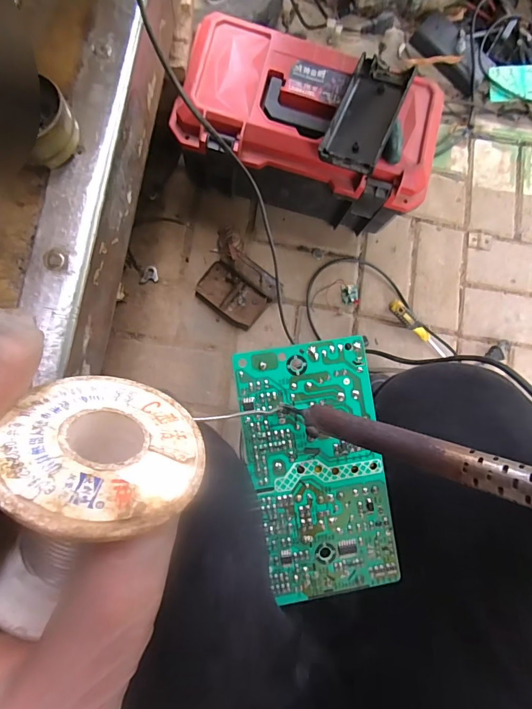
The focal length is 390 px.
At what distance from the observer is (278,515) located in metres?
0.189

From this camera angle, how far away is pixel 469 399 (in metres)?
0.199

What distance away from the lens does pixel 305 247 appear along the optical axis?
0.672 m

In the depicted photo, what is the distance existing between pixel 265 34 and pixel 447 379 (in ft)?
1.779

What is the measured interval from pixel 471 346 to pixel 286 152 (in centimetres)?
46.0

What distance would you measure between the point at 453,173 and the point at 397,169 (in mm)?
289

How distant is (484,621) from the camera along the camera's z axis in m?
0.251

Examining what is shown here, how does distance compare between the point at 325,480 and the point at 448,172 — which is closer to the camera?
the point at 325,480

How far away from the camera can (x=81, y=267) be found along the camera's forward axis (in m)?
0.333

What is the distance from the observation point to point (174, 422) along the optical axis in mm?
120

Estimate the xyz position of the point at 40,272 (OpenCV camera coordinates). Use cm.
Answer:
(-18.5, -6.7, 32.2)

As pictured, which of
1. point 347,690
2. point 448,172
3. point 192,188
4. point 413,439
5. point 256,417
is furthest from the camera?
point 448,172

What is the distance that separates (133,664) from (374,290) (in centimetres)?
65.9

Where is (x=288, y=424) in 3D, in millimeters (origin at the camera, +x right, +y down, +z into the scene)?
(11, 34, 191)

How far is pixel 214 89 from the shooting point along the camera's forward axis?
0.507 m

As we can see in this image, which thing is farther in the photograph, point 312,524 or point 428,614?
point 428,614

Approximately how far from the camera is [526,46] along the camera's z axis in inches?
29.49

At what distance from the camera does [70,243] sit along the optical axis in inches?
13.00

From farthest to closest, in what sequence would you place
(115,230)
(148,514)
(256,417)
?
1. (115,230)
2. (256,417)
3. (148,514)

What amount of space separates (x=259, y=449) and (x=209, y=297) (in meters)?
0.482

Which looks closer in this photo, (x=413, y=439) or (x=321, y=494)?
(x=413, y=439)

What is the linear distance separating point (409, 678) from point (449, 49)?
0.957 m

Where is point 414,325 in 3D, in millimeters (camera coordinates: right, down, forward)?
(254, -49, 668)
